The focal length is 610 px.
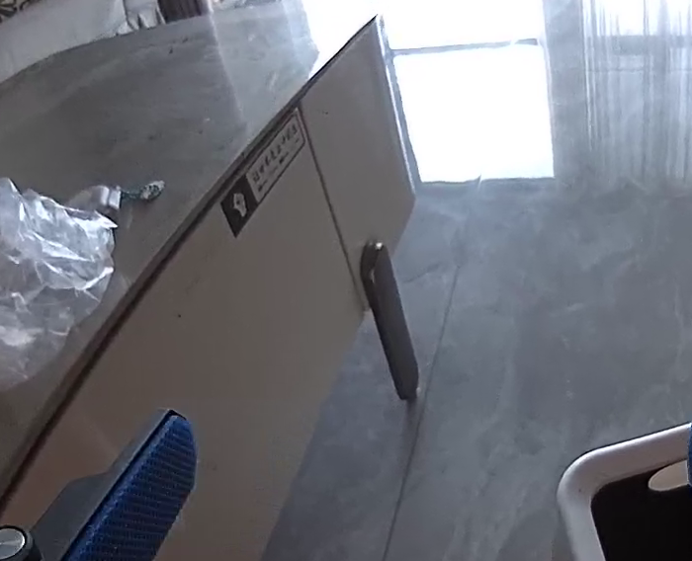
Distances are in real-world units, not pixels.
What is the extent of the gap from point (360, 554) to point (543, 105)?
92.4cm

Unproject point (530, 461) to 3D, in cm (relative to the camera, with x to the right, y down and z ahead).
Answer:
(18.1, 18.4, 57.4)

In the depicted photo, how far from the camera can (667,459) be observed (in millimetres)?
278

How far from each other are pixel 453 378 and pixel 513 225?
0.29 meters

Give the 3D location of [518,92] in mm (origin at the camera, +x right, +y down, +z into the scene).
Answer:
(354, -394, 1195)

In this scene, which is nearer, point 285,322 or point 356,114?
point 285,322

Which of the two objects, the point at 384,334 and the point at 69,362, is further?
the point at 384,334

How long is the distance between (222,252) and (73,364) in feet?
0.41

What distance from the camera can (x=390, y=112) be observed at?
1.908 feet

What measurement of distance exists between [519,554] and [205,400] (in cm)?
34.0

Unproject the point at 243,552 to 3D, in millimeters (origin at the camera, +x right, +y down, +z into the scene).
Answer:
(-75, 185, 385)

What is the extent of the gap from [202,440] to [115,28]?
1.76 meters

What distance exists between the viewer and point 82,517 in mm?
80

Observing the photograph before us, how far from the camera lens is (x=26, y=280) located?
0.24 meters

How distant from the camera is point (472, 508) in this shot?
0.56 m

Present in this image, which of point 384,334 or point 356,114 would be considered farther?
point 384,334

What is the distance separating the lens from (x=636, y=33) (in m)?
1.32

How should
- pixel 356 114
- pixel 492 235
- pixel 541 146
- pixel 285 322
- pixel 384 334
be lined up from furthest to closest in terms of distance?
pixel 541 146 → pixel 492 235 → pixel 384 334 → pixel 356 114 → pixel 285 322

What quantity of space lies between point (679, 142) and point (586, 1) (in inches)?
34.78

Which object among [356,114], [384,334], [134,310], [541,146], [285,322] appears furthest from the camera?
[541,146]

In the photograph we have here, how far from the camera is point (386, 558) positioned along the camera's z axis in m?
0.54

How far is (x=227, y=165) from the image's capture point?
1.152 ft

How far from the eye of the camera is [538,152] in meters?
0.99
